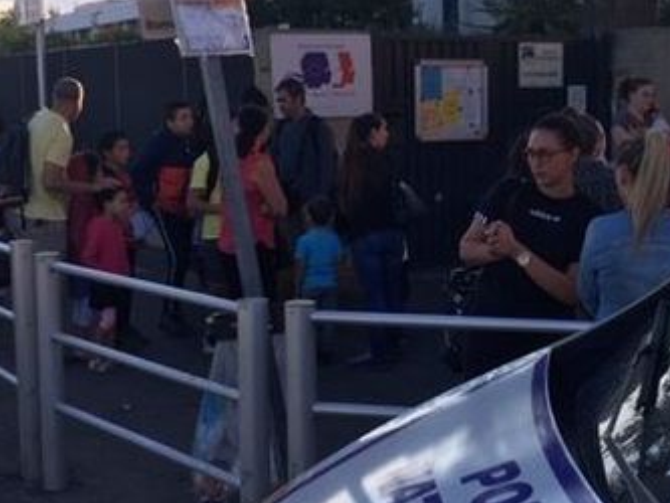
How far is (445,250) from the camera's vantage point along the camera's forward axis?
1243cm

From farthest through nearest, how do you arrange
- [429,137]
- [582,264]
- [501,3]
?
1. [501,3]
2. [429,137]
3. [582,264]

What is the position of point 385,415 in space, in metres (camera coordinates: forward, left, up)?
(4.14, -0.15, -0.48)

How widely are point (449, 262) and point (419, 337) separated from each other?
10.4ft

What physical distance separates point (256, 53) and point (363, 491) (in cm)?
911

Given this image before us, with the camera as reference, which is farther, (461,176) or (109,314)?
(461,176)

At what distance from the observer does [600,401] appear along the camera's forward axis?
8.08ft

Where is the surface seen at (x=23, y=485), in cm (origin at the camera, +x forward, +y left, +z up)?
(598, 130, -98)

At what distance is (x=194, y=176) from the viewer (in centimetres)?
906

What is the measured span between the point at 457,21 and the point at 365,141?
21476mm

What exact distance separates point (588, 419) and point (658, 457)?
10.3 inches

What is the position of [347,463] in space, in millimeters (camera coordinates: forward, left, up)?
(2520, -22, -379)

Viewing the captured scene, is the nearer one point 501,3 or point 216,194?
point 216,194

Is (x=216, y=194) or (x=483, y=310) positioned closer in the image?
(x=483, y=310)

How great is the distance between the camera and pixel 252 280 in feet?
16.1

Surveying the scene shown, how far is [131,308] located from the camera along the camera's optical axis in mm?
9836

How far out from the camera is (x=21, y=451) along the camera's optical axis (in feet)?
20.0

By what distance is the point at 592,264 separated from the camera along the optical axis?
446 centimetres

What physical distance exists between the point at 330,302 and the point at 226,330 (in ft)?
12.4

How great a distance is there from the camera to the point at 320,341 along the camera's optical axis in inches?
353

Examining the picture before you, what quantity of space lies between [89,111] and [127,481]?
35.5ft

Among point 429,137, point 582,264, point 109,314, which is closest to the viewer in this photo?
point 582,264

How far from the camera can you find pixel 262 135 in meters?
8.33
